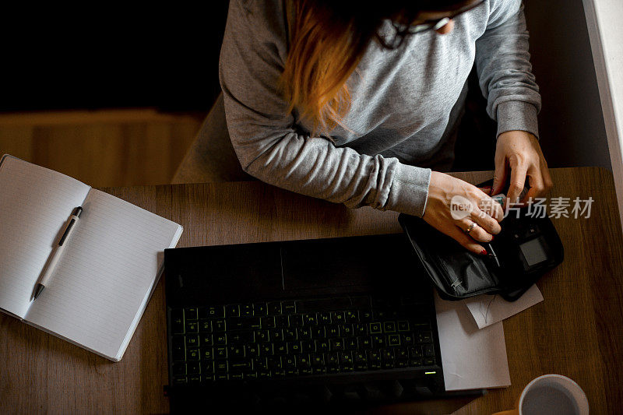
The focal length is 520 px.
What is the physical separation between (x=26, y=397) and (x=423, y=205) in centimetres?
62

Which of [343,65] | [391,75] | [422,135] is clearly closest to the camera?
[343,65]

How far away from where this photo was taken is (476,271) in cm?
74

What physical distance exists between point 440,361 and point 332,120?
0.37 meters

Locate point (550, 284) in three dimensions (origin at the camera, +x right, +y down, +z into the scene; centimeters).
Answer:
(35, 11, 76)

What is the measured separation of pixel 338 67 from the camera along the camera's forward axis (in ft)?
1.88

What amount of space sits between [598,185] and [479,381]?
350mm

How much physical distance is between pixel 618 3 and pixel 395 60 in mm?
339

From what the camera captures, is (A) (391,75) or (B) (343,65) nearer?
(B) (343,65)

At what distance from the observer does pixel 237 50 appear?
0.65 metres

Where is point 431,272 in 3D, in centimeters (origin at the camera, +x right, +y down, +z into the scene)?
(17, 9, 73)

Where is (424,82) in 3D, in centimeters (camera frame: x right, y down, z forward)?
(16, -18, 75)

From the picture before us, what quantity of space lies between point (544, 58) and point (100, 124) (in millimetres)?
1129

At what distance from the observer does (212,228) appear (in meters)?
0.79

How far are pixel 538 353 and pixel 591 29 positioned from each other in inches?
18.8

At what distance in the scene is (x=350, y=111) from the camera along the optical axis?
74cm

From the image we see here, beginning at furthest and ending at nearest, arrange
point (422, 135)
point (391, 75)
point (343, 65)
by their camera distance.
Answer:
point (422, 135) → point (391, 75) → point (343, 65)

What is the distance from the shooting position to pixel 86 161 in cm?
145

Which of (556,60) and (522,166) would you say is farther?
(556,60)

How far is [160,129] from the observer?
1.46m

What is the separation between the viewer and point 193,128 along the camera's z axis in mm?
1453

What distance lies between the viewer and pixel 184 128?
4.77 feet
